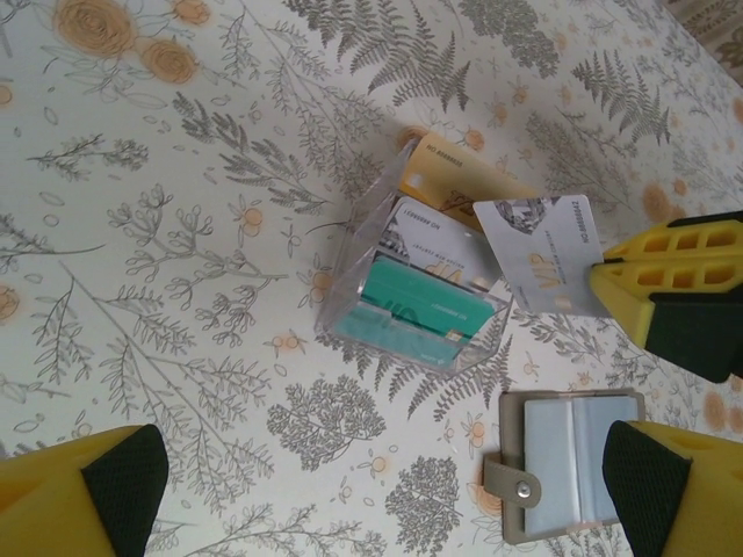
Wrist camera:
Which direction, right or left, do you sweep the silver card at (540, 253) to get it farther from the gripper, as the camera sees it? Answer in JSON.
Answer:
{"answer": "right"}
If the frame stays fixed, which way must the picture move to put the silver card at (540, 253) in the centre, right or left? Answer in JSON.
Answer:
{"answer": "left"}
